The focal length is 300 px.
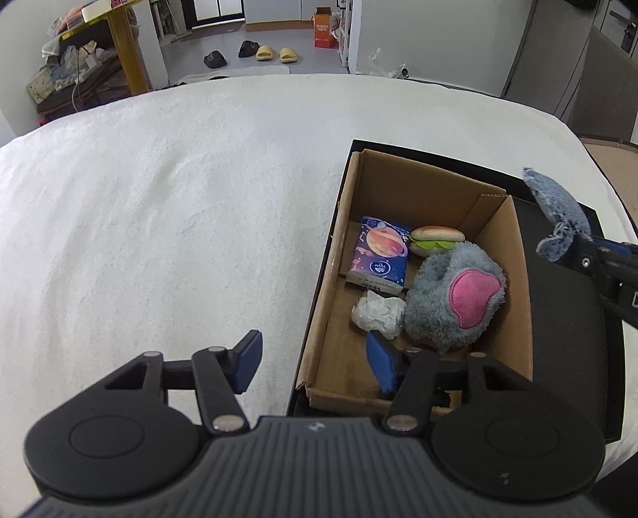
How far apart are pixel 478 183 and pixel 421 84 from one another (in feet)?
1.423

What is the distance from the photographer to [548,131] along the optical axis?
1.513ft

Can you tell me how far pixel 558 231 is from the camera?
118mm

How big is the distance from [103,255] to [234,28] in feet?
8.914

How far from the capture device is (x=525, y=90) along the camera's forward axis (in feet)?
3.493

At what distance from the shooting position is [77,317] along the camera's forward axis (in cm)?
26.1

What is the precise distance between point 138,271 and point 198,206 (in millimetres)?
109

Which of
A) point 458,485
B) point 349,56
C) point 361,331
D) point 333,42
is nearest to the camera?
point 458,485

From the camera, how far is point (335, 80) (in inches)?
19.78

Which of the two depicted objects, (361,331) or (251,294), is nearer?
(361,331)

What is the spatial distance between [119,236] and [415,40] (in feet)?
4.946

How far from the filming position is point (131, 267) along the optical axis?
297 mm

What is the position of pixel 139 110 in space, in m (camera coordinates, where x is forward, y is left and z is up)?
(0.476, 0.365, 0.321)

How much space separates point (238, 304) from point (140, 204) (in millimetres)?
218

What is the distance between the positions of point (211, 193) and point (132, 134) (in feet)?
0.882

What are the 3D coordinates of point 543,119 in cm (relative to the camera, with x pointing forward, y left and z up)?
(48.5, -54.3, 34.7)

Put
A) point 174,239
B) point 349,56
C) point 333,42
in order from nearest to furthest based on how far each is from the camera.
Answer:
point 174,239 < point 349,56 < point 333,42

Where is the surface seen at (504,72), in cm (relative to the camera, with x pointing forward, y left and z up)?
(114.7, -106.3, 108.3)

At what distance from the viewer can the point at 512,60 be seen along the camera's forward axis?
3.482ft

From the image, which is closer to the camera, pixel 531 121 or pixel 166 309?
pixel 166 309

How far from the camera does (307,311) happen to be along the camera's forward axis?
270mm

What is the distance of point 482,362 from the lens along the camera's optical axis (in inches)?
3.28

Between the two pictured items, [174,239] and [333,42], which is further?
[333,42]
